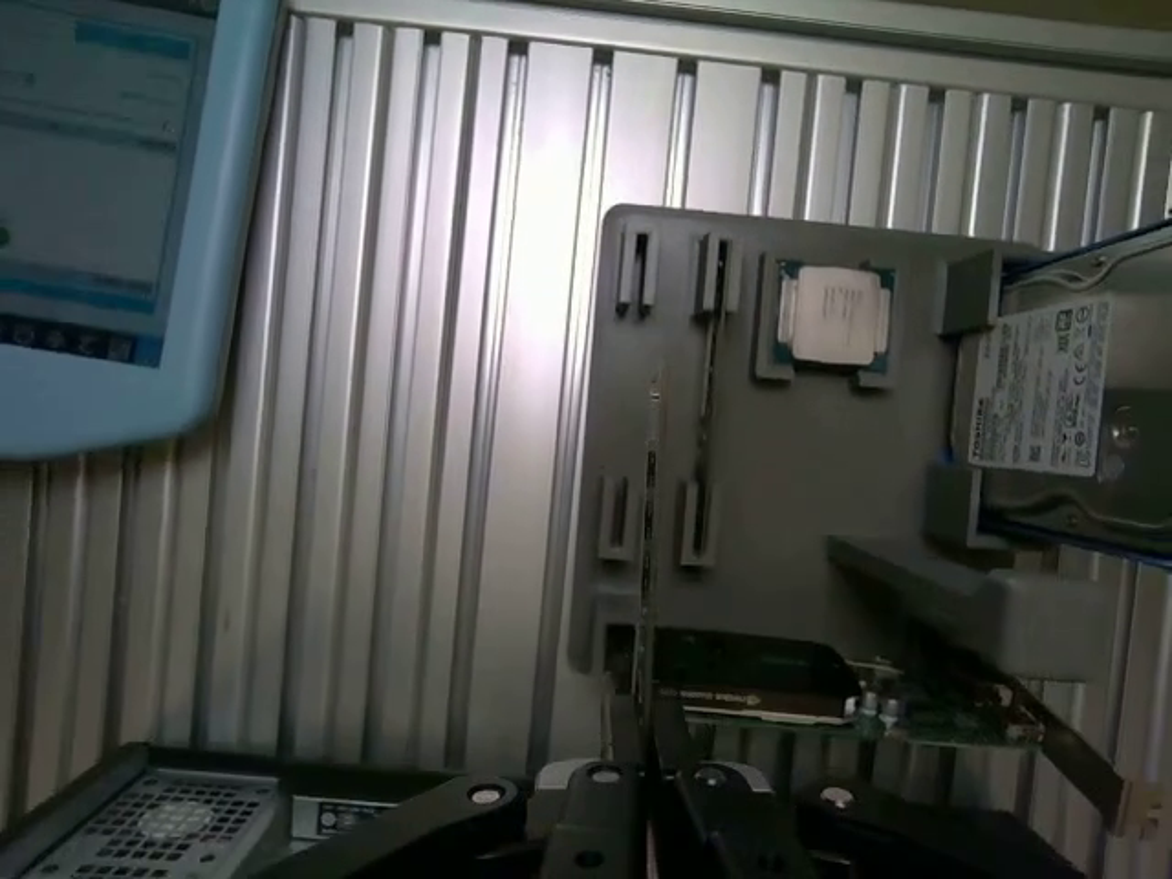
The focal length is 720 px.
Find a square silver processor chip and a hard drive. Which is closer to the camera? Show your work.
Square silver processor chip: at (832, 312), depth ~ 32.0 cm
Hard drive: at (1072, 401), depth ~ 25.2 cm
Depths: 25.2 < 32.0
Closer to the camera: hard drive
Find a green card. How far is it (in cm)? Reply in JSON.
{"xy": [878, 705], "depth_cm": 27.4}
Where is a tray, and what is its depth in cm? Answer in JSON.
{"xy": [806, 495], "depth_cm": 33.6}
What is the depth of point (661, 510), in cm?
33.3
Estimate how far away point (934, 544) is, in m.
0.34
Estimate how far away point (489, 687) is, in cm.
34.1
